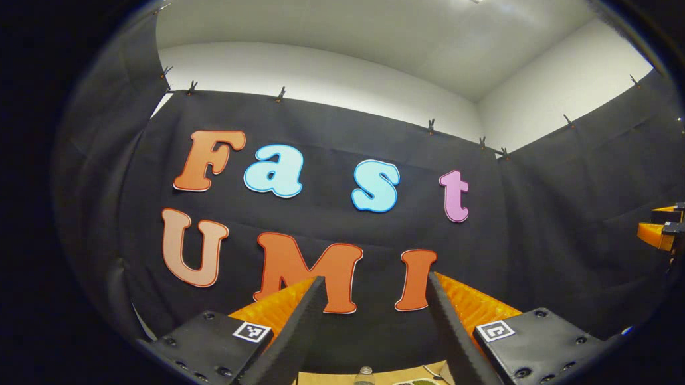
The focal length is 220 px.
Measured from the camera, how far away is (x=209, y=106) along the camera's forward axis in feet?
2.238

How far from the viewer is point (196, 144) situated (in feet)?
2.001

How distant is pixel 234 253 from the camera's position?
56.4 centimetres

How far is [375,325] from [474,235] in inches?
19.74

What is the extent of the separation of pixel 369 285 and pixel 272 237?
0.307 meters

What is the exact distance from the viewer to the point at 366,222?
1.989 feet

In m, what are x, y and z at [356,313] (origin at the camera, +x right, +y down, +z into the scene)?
(0.025, 0.393, 0.507)

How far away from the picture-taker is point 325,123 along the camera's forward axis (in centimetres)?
73.0

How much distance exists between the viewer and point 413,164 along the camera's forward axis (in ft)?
2.405

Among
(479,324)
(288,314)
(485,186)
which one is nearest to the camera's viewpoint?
(479,324)

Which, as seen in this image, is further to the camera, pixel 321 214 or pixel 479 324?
pixel 321 214

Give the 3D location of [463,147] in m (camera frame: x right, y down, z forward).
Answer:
(0.545, -0.231, 0.821)

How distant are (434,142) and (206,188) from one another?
0.885 metres

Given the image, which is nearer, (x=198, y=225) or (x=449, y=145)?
(x=198, y=225)

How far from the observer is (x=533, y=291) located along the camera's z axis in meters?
0.415

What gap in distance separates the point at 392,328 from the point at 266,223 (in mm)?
508

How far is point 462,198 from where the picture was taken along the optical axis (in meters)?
0.708

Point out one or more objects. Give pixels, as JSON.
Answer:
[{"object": "small water bottle", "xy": [364, 383]}]
